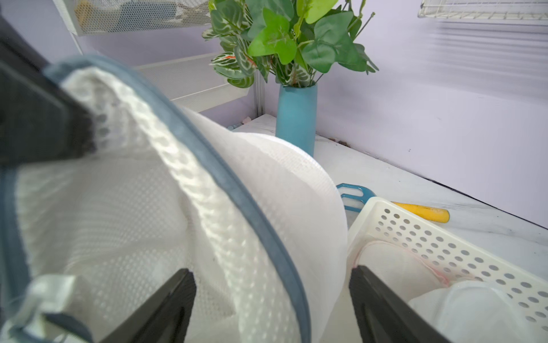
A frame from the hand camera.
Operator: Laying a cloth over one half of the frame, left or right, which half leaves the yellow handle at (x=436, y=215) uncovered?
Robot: Left.
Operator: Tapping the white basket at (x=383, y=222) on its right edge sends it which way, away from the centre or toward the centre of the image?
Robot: Toward the centre.
